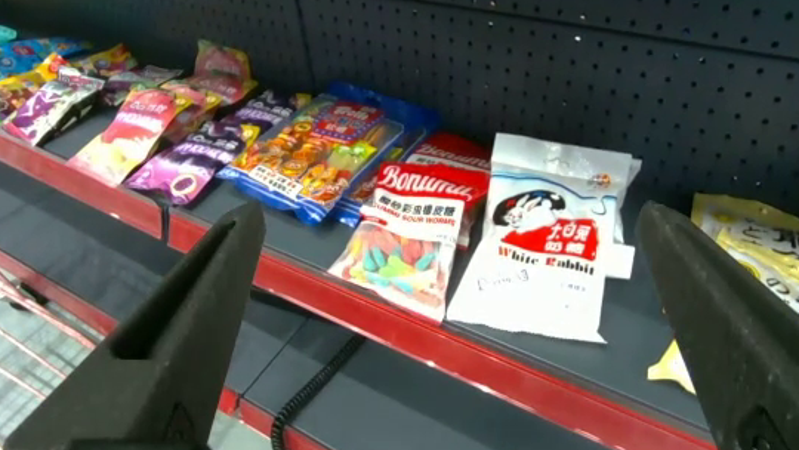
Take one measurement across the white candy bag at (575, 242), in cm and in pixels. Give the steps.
Physical span: about 14.4 cm
Edges: (483, 228), (632, 252)
Span in pixels = sqrt((632 - 483)^2 + (252 - 228)^2) = 151 px
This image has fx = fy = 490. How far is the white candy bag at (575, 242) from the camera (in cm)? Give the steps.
Depth = focal length * physical span / span in pixels = 490 * 14.4 / 151 = 46.7 cm
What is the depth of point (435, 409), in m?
0.812
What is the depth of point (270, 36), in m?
0.728
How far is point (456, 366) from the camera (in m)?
0.463
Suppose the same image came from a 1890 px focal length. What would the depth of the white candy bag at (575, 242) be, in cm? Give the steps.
Depth = focal length * physical span / span in pixels = 1890 * 14.4 / 151 = 180.2 cm
